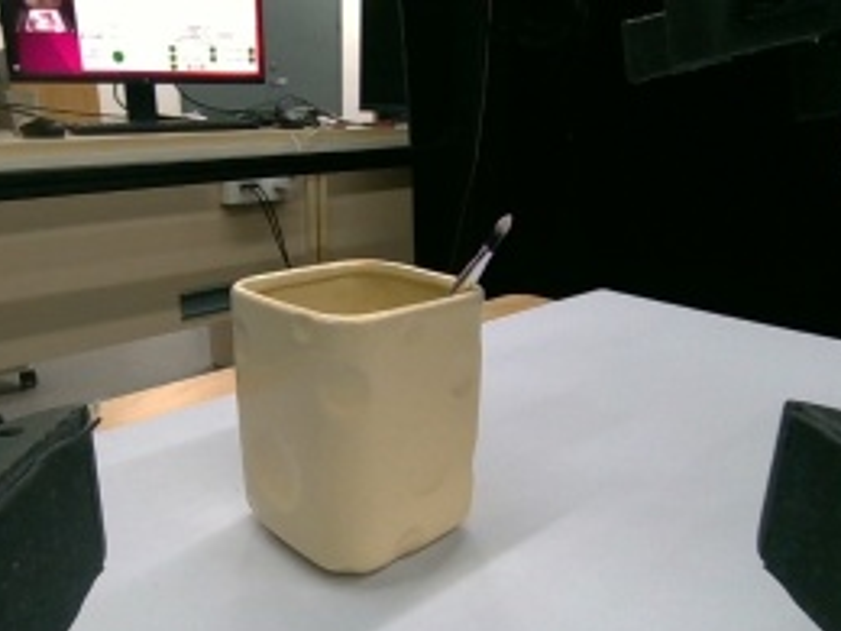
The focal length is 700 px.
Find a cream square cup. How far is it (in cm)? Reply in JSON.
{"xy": [354, 331], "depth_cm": 23.6}
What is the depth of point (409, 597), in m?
0.271
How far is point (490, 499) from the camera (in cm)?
33.6
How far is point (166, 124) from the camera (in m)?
1.638
